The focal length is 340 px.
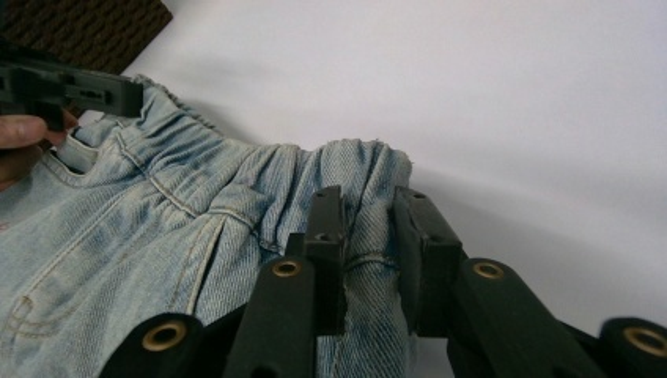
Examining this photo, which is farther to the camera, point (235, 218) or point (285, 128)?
point (285, 128)

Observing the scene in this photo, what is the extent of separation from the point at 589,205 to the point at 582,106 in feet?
0.178

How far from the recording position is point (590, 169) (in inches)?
5.86

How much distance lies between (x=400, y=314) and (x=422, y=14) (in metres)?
0.226

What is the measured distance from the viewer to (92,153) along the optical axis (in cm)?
21.4

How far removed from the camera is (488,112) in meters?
0.184

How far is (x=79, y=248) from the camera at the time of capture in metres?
0.181

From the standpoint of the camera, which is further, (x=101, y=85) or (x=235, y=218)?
(x=101, y=85)

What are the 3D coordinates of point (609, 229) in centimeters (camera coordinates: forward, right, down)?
(13.5, 11.0, 1.5)

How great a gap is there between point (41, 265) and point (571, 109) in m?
0.285

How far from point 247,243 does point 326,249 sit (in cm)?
7.5

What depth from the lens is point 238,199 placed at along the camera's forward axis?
155mm

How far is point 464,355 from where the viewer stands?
6.5cm

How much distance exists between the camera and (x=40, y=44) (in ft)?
1.116

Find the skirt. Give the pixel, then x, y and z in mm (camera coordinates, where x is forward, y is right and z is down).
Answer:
(142, 237), at (175, -98, 24)

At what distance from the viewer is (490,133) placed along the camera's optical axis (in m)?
0.177

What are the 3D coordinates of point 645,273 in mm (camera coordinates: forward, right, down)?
(124, 114, 30)

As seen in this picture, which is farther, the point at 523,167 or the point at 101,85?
the point at 101,85
